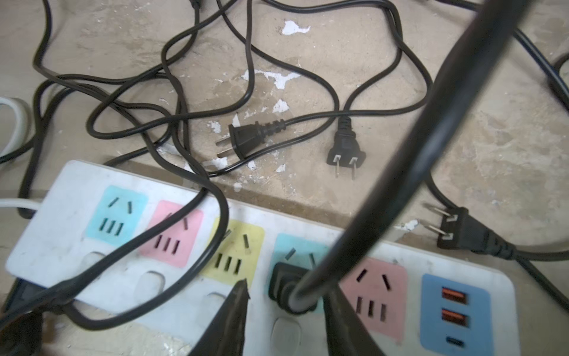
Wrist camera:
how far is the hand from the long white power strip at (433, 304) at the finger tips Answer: approx. 8.2 centimetres
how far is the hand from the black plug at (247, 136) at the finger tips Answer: approx. 10.7 centimetres
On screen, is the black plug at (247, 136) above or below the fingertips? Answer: above
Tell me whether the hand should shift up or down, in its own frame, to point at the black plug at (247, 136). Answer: up
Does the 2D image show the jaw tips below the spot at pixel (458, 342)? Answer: no
